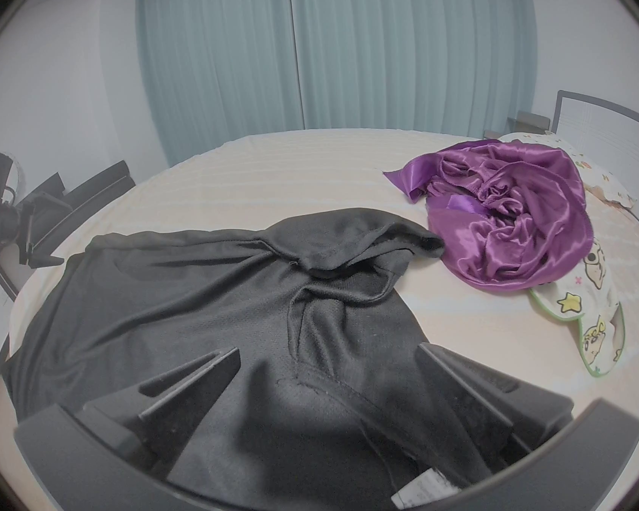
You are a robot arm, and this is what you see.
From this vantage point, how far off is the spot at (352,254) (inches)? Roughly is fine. The spot at (352,254) sits about 5 in away.
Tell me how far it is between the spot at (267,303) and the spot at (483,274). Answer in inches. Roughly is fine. The distance is about 7 in.
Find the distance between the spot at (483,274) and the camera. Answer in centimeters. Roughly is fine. The depth is 13 cm.
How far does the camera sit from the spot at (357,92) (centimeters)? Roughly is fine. I'd estimate 105 cm.
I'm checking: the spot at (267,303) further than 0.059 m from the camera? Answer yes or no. Yes
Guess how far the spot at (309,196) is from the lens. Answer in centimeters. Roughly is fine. The camera is 29 cm from the spot at (309,196).
